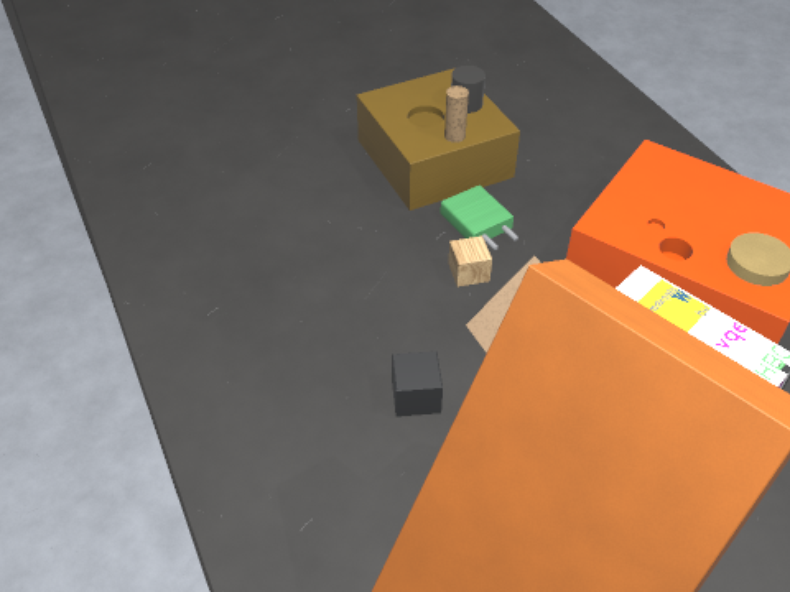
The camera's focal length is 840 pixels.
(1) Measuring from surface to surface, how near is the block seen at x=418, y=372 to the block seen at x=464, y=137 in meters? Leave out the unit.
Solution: 0.167
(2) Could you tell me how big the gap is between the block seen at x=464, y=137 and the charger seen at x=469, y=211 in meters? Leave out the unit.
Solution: 0.010
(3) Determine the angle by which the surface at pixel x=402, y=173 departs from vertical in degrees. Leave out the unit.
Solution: 0
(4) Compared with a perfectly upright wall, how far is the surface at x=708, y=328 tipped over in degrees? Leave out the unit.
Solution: 90
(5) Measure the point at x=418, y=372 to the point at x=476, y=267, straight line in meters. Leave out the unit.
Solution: 0.112
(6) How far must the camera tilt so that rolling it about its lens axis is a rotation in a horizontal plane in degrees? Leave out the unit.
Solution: 43
